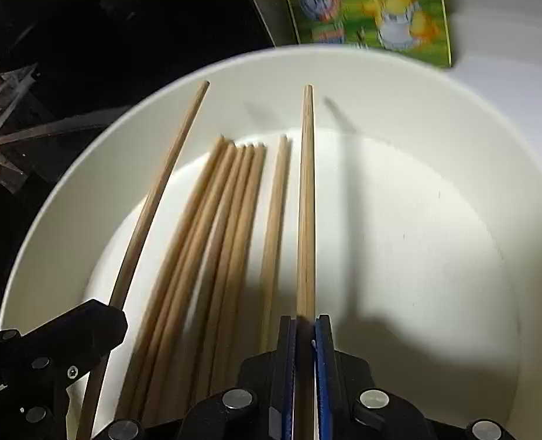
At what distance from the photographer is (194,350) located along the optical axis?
167mm

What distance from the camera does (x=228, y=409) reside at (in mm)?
72

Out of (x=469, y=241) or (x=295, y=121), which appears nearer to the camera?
(x=469, y=241)

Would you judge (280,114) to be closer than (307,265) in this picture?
No

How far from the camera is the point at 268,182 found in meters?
0.215

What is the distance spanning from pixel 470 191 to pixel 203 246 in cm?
14.4

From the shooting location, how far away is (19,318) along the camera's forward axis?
18.1 cm

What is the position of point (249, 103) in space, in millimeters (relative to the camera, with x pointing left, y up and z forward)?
(14, 73, 218)

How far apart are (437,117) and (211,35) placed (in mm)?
191

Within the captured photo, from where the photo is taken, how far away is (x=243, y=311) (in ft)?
0.578

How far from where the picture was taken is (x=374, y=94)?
174mm

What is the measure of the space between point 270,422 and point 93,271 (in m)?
0.208

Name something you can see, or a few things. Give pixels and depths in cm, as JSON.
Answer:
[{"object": "cream plate", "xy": [523, 210], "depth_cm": 11.5}]

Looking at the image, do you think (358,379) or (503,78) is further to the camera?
(503,78)

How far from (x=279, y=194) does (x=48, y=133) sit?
1.588 ft

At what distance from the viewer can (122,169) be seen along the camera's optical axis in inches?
9.09

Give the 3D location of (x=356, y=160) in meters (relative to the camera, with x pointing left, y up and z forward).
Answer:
(-0.048, 0.034, 0.200)

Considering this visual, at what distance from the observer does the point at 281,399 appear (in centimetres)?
7.8
